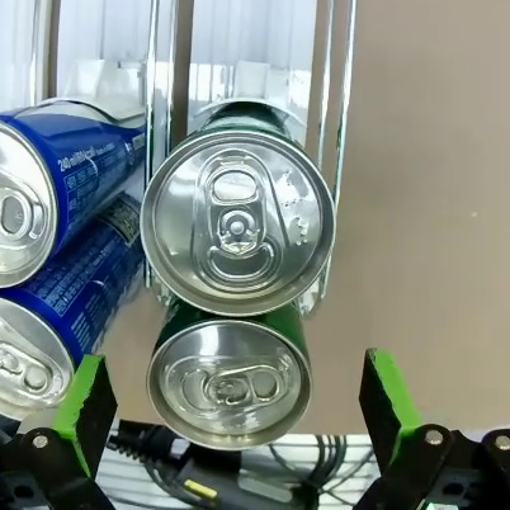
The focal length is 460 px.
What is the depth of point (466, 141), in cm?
25.2
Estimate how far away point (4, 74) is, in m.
0.24
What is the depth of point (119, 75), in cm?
22.1
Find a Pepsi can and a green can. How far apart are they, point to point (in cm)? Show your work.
Pepsi can: pixel (10, 183), depth ~ 11.6 cm
Green can: pixel (230, 382), depth ~ 13.3 cm
Offset in the image plane ~ 8.4 cm
Depth offset = 13.3 - 11.6 = 1.7 cm
Total distance = sqrt(offset in the image plane**2 + depth offset**2) = sqrt(8.4**2 + 1.7**2) = 8.6 cm
